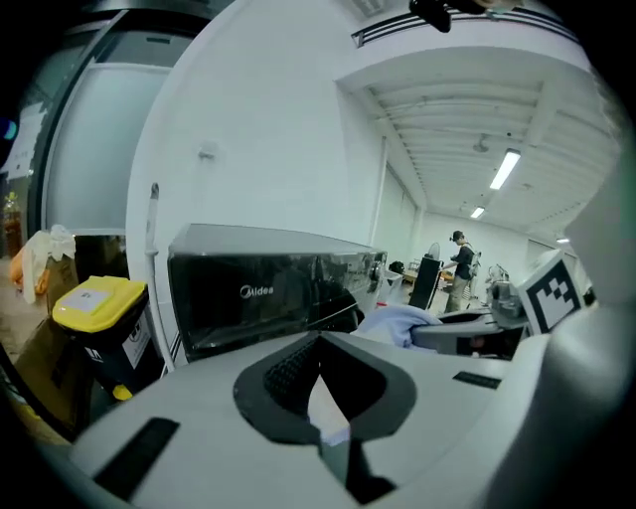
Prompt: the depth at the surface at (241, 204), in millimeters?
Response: 817 mm.

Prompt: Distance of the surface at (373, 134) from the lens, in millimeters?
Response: 1582 mm, roughly.

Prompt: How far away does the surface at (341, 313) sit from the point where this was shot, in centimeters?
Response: Depth: 34.7 cm.

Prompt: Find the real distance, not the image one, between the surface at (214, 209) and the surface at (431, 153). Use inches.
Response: About 131.7 in, straight-line.

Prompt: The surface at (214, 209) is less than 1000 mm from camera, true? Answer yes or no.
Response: yes

